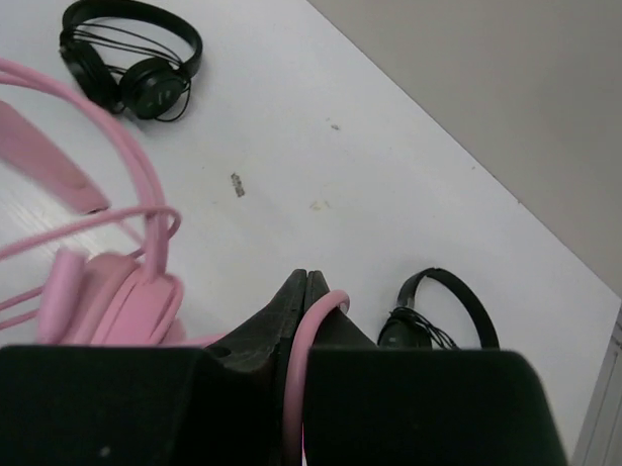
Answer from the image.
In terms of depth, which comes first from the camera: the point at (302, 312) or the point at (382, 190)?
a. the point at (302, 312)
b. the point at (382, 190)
a.
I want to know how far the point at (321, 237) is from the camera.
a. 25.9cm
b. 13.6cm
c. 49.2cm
c.
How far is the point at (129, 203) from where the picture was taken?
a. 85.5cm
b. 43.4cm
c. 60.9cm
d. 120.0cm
b.
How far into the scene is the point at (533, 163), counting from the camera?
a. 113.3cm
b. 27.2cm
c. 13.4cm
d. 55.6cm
d.
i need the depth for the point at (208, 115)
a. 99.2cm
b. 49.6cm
b.
